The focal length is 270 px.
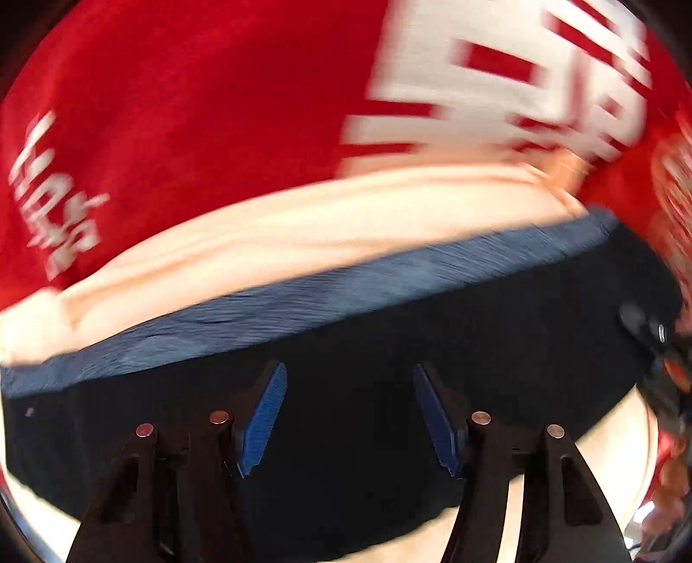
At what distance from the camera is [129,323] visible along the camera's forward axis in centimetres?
20.6

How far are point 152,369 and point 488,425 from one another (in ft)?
0.782

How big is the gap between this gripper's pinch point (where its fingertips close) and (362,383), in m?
0.060

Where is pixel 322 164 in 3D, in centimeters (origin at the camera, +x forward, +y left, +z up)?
(21.3, 2.2, 11.5)

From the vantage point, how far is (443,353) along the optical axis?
0.195m

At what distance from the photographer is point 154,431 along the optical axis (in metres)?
0.062

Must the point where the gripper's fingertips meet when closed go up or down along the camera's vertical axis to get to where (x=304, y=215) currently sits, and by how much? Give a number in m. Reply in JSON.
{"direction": "up", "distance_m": 0.110}

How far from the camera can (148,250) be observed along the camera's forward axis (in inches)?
8.11

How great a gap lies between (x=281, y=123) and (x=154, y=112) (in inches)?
3.66

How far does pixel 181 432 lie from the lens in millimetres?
67

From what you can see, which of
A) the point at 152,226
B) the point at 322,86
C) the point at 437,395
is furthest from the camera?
the point at 152,226

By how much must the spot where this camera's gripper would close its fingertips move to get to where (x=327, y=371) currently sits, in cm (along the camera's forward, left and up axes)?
(5.4, 1.4, -1.8)

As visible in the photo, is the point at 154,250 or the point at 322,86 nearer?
the point at 322,86

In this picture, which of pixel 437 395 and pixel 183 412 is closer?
pixel 437 395

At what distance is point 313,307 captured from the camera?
20.3 cm

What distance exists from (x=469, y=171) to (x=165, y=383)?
0.371 m

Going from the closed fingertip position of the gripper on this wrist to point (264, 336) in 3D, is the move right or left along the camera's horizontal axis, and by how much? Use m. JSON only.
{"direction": "left", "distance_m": 0.063}

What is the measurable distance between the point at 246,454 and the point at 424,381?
0.072 meters

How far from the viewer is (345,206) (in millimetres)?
245

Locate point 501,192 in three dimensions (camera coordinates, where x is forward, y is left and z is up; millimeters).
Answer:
(266, -184, 124)

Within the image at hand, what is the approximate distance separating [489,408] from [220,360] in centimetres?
21.5

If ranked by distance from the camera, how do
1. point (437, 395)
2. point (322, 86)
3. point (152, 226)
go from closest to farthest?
point (437, 395) < point (322, 86) < point (152, 226)

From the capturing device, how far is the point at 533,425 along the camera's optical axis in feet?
0.575

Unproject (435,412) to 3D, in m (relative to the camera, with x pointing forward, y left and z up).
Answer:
(0.087, -0.032, -0.042)

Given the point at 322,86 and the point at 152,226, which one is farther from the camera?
the point at 152,226

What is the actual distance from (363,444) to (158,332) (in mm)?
189

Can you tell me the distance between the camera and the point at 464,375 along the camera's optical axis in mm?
190
